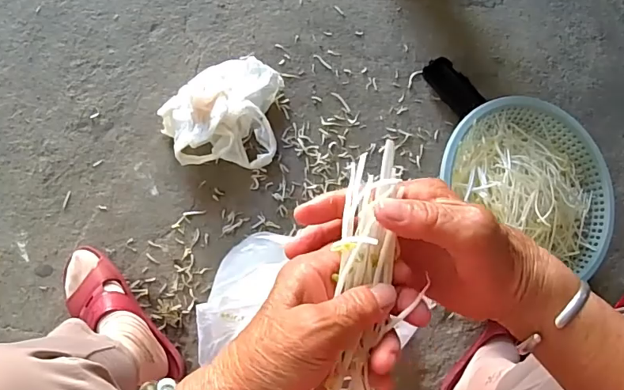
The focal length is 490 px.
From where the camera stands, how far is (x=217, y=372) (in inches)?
9.56

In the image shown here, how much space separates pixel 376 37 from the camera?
0.776 meters

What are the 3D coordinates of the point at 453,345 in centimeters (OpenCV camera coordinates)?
(22.1, 22.4, 70.2)

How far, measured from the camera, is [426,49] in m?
0.776

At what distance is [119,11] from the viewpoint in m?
0.772

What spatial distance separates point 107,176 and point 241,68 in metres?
0.266

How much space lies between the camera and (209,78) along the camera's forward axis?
0.719m

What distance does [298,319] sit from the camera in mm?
236

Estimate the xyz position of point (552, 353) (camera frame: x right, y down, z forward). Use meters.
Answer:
(0.157, 0.094, 0.273)

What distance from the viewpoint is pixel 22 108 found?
746 millimetres

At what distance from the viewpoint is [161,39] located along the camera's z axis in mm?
760

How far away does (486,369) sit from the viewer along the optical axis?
0.614m

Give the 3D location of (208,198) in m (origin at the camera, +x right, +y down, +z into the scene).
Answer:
(-0.154, 0.004, 0.718)
